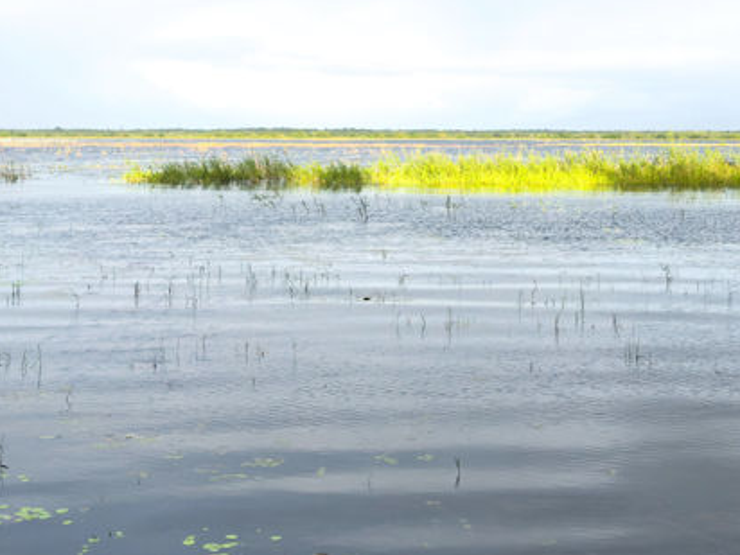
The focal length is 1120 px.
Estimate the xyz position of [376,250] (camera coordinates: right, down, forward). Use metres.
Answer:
(0.15, -0.64, 25.49)

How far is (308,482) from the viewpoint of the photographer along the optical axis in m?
9.06

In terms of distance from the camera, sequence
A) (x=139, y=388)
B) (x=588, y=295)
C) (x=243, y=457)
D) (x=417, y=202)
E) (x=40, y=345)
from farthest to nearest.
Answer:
(x=417, y=202)
(x=588, y=295)
(x=40, y=345)
(x=139, y=388)
(x=243, y=457)

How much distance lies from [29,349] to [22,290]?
208 inches

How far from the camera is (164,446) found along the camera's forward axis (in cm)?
1007

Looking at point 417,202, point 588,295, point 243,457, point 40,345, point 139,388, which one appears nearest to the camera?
point 243,457

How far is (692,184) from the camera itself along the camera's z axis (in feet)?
152

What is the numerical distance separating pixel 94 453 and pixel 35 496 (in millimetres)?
1208

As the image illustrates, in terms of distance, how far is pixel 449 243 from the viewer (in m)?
27.0

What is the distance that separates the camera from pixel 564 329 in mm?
15521

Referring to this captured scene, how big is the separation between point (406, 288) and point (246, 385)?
7.48 meters

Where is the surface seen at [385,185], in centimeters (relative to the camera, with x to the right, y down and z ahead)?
(66, -394, 4755)

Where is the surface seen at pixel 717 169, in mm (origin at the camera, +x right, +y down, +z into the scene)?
(14859, -4623, 47319)

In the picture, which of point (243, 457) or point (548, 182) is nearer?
point (243, 457)

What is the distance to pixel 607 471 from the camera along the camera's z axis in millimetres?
9267

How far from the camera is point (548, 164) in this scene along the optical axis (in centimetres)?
4983

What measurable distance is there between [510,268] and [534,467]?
12941 millimetres

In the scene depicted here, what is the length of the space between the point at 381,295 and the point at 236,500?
10293 millimetres

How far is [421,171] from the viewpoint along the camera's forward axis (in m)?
50.2

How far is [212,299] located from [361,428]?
8187mm

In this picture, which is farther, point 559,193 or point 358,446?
point 559,193

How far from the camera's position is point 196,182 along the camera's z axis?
161 feet

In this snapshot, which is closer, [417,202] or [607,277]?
[607,277]
